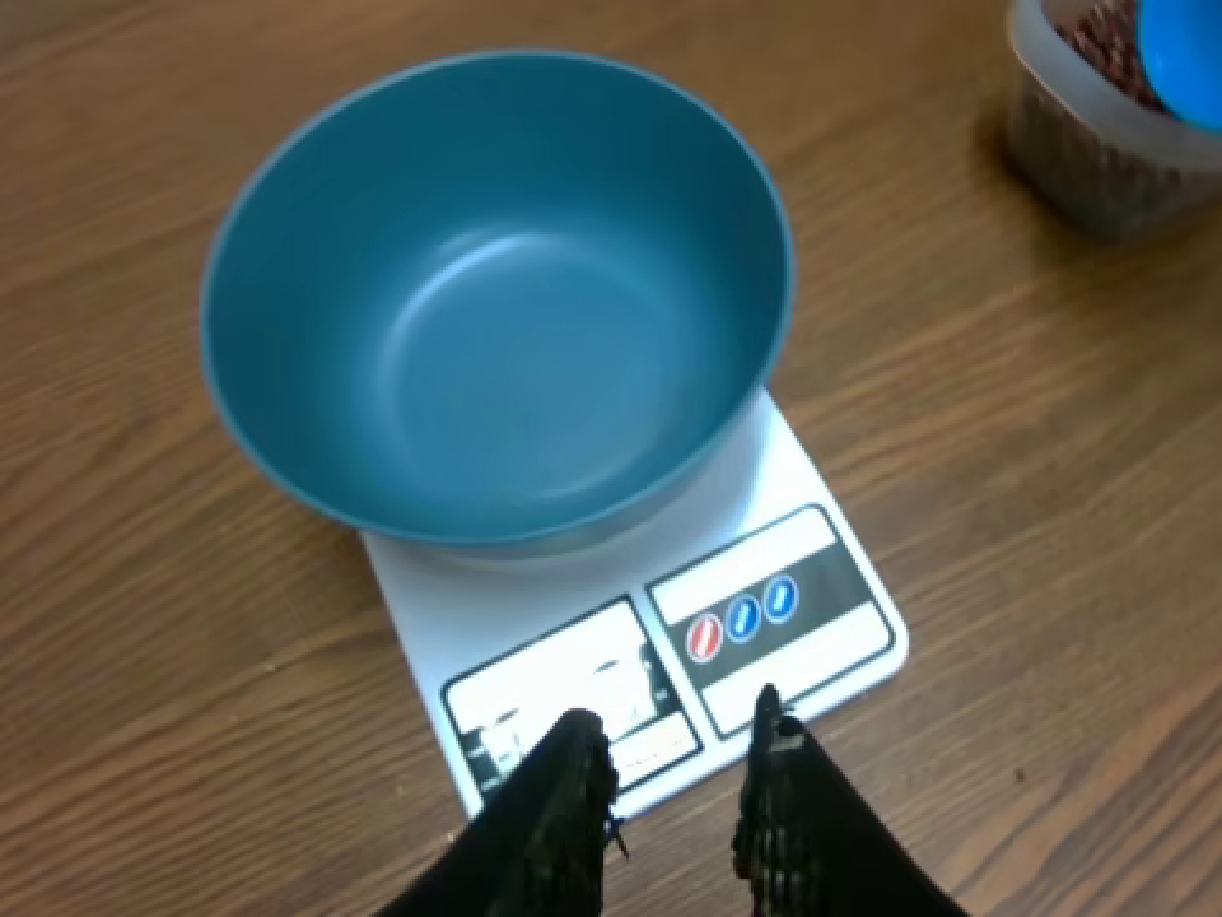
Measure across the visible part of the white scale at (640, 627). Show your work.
Actual size ≈ 15.2 cm
Opposite edges: (424, 701), (860, 543)
Apparent size = √((860 - 424)² + (701 - 543)²) = 464 px
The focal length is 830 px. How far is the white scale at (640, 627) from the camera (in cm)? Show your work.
Depth = focal length × actual size / apparent size = 830 × 15.2 / 464 = 27.2 cm
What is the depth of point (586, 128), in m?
0.28
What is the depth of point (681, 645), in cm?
27.0
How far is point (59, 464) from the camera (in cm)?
32.0
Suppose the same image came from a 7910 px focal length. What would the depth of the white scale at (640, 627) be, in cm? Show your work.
Depth = focal length × actual size / apparent size = 7910 × 15.2 / 464 = 259.1 cm
